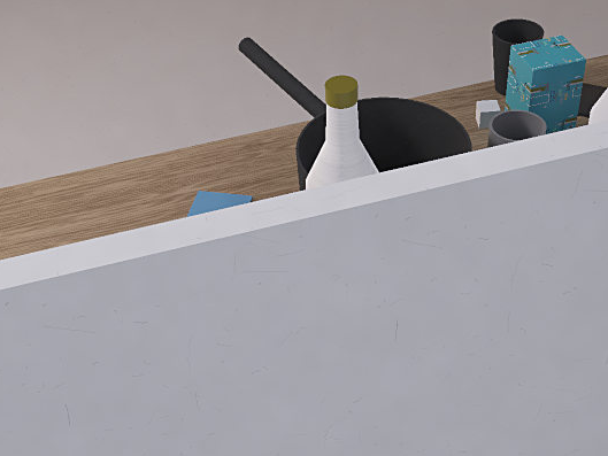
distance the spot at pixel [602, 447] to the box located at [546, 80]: 0.7 m
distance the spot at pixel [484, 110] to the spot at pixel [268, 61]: 0.3 m
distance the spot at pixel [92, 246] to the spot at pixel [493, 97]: 1.1 m
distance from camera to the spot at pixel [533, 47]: 1.3 m
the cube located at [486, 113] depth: 1.4 m
